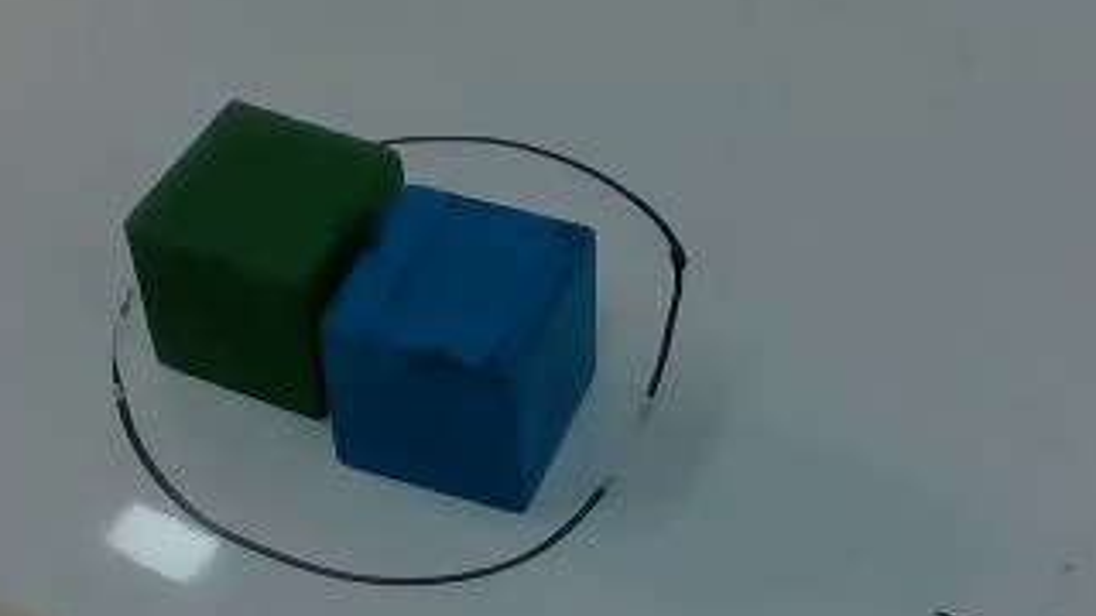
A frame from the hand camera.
Moving the green cube seen at (248, 234) only sideways to close the gap with the blue cube seen at (460, 319), does it go left or right?
Answer: Right.
Which direction, left or right, would the blue cube seen at (460, 319) need to go to end up on the other side of the green cube seen at (248, 234) as seen by the camera?
Answer: Left.
